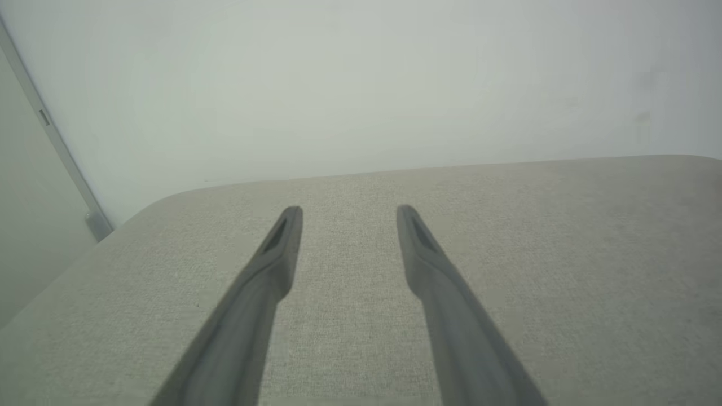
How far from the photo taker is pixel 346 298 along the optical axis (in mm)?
256

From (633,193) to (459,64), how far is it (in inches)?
16.09

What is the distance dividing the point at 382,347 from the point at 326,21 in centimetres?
60.5

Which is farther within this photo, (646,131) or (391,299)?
(646,131)

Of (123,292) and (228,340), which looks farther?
(123,292)

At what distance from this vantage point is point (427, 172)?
0.488 meters

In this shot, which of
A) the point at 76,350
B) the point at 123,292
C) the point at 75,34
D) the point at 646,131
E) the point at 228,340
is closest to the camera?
the point at 228,340

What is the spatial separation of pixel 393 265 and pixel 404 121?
46.0 centimetres

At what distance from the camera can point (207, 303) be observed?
261mm

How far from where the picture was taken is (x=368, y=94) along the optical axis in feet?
2.079

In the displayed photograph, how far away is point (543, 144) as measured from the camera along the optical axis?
2.271 ft

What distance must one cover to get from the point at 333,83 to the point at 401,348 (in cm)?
56.2

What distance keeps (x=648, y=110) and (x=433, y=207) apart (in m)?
0.716

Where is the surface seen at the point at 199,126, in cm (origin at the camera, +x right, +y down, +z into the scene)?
(-39.8, -16.9, 66.9)

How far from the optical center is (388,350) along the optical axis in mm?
213

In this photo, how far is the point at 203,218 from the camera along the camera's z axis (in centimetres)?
41.0

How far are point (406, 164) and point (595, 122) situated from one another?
1.578ft

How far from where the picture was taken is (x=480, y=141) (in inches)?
27.12

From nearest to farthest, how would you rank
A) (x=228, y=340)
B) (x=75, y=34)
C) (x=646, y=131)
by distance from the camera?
1. (x=228, y=340)
2. (x=75, y=34)
3. (x=646, y=131)

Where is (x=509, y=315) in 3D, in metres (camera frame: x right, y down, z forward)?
(0.124, 0.101, 0.227)

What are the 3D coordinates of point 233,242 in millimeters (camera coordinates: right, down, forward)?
(-161, 60, 345)

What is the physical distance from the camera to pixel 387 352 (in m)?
0.213

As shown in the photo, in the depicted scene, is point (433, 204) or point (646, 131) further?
point (646, 131)
